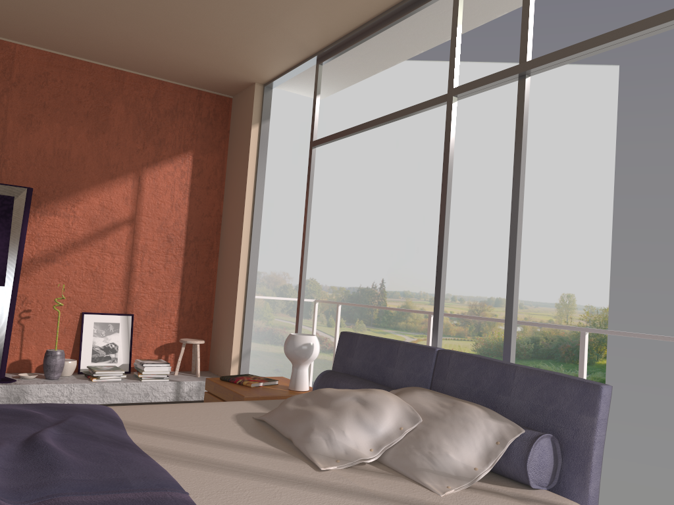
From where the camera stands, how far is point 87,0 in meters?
4.24

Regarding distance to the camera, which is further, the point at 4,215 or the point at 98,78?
the point at 98,78

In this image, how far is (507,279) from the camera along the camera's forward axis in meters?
2.98

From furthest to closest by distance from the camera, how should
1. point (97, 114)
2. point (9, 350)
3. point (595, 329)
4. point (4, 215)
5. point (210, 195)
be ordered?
point (210, 195) > point (97, 114) > point (9, 350) > point (4, 215) > point (595, 329)

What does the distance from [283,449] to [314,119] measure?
325cm

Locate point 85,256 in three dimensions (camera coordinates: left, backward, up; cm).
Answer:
(232, -539, -3)

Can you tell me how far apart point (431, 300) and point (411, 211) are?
11.4 ft

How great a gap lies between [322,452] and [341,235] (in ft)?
67.4

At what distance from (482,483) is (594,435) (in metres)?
0.41

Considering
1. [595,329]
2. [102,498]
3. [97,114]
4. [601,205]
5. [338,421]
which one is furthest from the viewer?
[601,205]

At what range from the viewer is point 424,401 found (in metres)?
2.36

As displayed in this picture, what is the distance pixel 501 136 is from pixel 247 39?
62.2 ft

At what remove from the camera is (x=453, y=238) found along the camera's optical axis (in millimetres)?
22077

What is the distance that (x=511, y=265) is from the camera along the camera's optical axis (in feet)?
9.73

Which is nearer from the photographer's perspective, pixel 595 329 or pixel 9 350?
pixel 595 329

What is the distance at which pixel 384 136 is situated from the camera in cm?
2270

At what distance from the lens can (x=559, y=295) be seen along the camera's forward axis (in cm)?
2144

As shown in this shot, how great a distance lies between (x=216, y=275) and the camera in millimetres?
6063

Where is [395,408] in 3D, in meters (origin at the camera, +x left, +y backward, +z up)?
(-0.23, -2.28, -0.61)

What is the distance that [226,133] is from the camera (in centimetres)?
614

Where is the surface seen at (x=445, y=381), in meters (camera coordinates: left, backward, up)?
(-0.49, -2.61, -0.58)

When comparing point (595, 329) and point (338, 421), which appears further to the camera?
point (595, 329)

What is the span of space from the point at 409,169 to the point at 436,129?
1.86 meters
